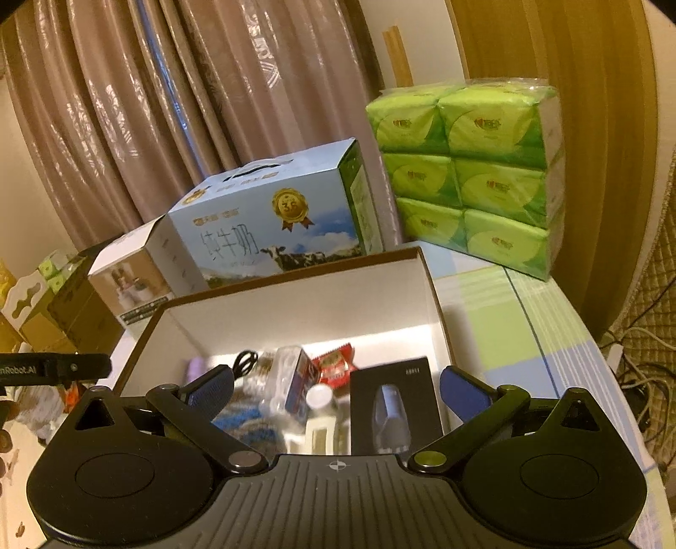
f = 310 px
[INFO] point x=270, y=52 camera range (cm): 91.1
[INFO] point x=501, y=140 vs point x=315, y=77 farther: point x=315, y=77
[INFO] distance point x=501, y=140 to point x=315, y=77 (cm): 104.7
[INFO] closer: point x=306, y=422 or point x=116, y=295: point x=306, y=422
